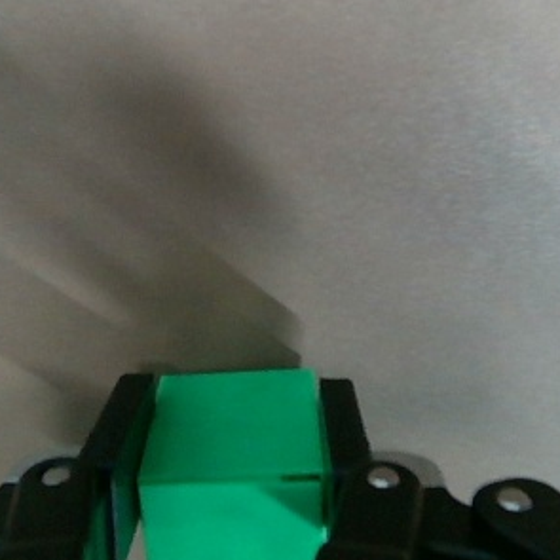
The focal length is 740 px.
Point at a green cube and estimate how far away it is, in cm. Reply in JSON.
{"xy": [232, 481], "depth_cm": 12.0}
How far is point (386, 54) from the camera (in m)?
0.132
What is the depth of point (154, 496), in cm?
12.0
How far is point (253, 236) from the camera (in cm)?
14.3
